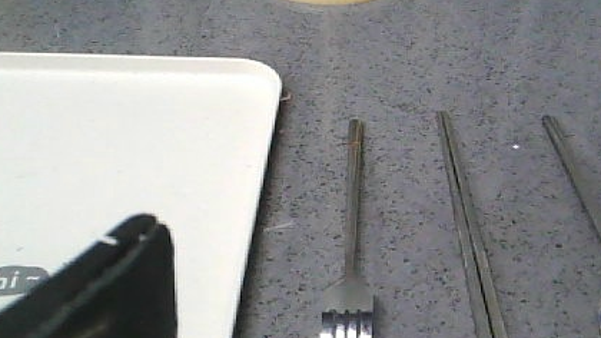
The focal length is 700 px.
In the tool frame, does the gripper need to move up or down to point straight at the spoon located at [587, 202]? Down.
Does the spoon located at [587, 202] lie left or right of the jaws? Right.
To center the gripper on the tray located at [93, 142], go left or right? Left.
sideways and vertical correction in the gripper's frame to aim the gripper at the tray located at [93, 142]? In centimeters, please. 18.4 cm to the left / 12.3 cm down.
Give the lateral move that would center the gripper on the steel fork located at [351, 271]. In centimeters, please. 2.3 cm to the left.
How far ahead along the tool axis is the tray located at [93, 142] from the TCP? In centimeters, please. Roughly 28.8 cm.
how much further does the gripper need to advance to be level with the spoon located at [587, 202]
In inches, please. Roughly 10.0 in.
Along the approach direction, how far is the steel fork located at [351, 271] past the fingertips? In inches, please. Roughly 7.8 in.
